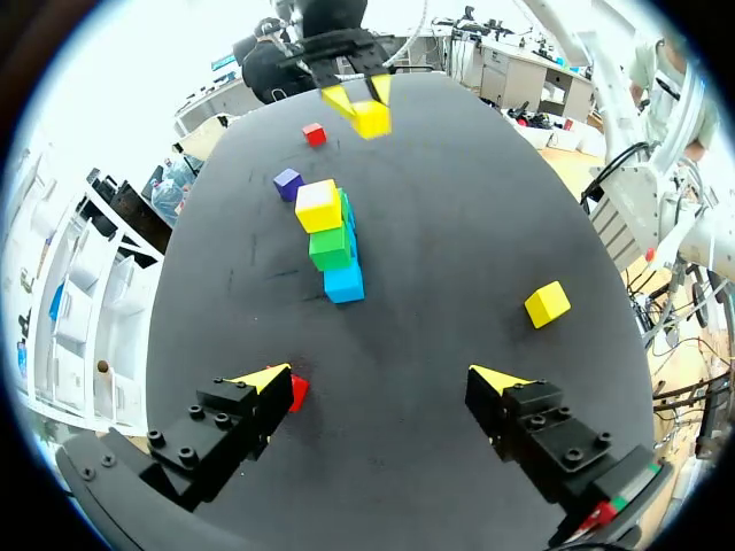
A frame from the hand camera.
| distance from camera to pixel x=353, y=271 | 8 inches |
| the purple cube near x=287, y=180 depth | 11 inches |
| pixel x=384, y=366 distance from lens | 8 inches |
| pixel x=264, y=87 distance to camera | 46 inches |
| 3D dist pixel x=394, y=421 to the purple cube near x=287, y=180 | 12 inches |
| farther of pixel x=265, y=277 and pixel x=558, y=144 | Pixel x=558, y=144 |
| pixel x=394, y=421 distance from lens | 7 inches |
